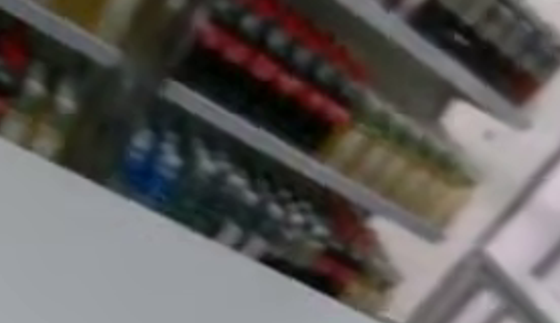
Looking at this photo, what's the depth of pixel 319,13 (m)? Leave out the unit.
1.8
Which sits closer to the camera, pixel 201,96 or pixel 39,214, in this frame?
pixel 39,214
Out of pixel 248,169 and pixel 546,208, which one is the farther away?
pixel 546,208
